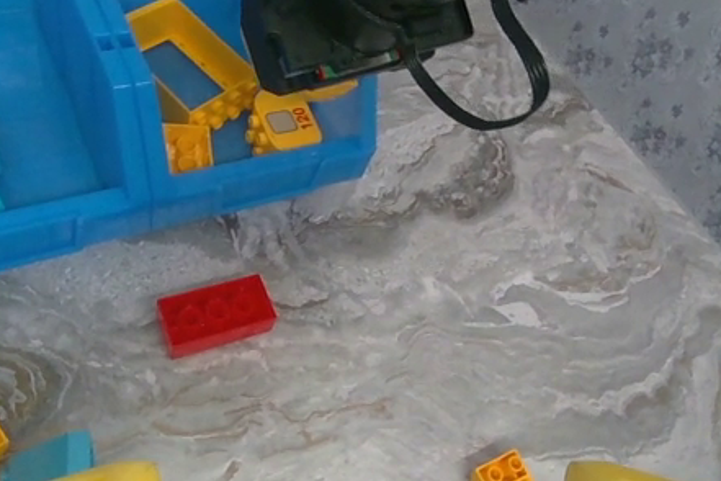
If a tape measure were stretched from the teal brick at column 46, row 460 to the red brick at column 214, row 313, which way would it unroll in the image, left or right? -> right
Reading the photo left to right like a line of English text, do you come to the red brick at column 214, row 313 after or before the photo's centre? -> before
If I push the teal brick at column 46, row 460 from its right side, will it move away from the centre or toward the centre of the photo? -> away from the centre
